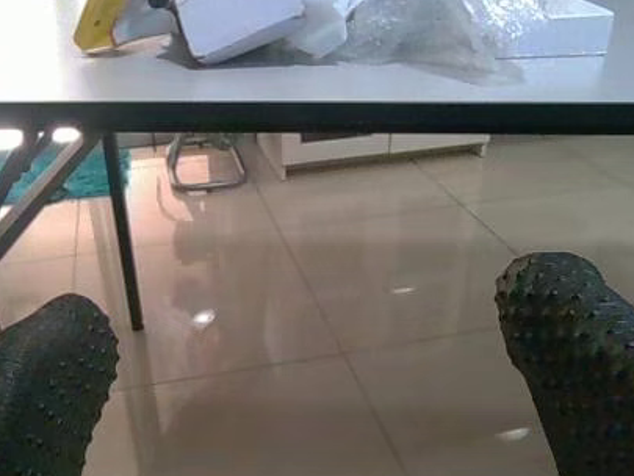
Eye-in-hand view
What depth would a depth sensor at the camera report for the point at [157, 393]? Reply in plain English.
The z-distance from the camera to the point at [157, 393] is 117 cm.
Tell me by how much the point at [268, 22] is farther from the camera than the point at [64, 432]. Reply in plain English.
From the viewpoint, the point at [268, 22] is farther than the point at [64, 432] by approximately 42 cm.
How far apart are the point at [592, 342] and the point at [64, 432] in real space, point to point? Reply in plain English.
The point at [592, 342] and the point at [64, 432] sit about 7 cm from each other.
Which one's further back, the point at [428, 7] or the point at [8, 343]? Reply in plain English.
From the camera's viewpoint, the farther of the point at [428, 7] and the point at [8, 343] is the point at [428, 7].
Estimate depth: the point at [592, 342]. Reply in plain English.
The range from the camera to the point at [592, 342] is 8 cm.
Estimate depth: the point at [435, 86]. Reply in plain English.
In this image, the depth of the point at [435, 86] is roughly 47 cm.
